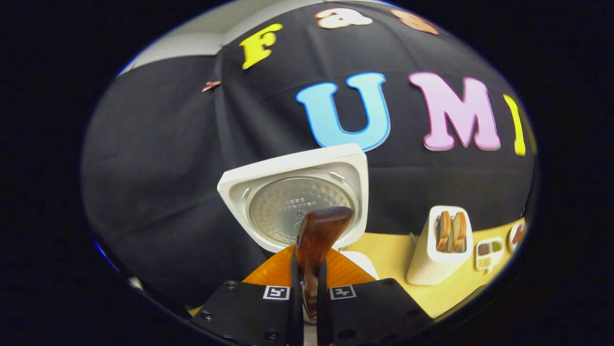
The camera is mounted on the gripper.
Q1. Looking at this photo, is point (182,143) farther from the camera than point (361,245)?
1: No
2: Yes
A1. 2: Yes

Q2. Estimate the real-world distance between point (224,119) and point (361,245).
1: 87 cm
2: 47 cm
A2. 1: 87 cm

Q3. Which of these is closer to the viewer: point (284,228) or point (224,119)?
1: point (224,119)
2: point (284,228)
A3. 2: point (284,228)

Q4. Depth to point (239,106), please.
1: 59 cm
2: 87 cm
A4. 1: 59 cm

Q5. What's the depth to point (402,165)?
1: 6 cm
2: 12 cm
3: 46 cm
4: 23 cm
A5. 3: 46 cm

